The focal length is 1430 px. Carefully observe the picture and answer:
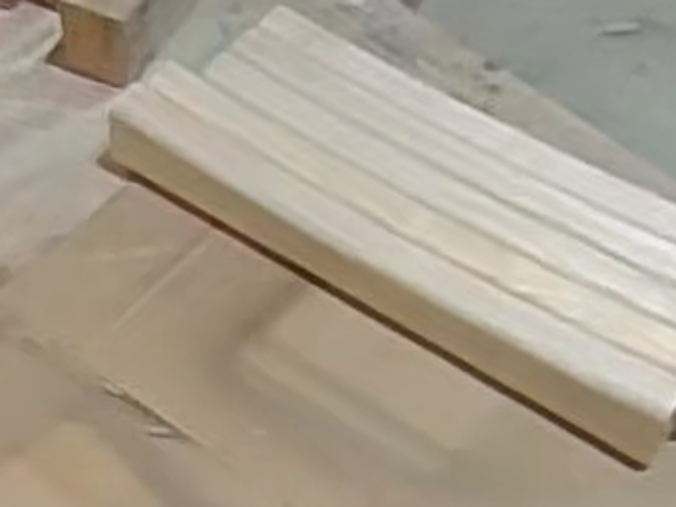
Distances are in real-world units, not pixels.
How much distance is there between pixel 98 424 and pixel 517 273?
9.56 inches

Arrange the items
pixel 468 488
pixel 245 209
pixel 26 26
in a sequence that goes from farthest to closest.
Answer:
pixel 26 26, pixel 245 209, pixel 468 488

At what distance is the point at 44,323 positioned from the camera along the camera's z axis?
79.6 cm

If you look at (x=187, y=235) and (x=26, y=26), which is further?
(x=26, y=26)

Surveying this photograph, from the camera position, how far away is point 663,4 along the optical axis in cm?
209.6

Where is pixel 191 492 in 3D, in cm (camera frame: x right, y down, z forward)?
(-7.6, 12.5, 74.0)

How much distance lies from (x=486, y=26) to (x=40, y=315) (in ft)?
3.900

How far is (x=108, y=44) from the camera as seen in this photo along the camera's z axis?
2.952ft

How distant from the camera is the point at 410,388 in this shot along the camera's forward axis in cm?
77.5

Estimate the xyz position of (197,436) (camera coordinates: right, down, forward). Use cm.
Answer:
(-7.5, 9.8, 76.1)

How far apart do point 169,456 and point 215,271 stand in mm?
125

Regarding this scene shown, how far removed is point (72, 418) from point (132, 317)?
73mm

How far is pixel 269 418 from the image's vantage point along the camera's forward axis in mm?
768

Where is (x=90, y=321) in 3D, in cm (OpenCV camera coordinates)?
(-14.0, 3.8, 80.0)

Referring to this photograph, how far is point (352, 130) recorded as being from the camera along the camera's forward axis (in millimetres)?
841

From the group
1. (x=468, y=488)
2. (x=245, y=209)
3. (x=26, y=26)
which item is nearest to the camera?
(x=468, y=488)

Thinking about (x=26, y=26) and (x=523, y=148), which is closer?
(x=523, y=148)

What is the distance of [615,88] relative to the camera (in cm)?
191.2

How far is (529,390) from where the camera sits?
0.764 m

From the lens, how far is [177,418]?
0.766 meters

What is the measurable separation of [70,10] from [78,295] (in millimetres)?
201

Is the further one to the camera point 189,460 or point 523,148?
point 523,148

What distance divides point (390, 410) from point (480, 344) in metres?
0.060
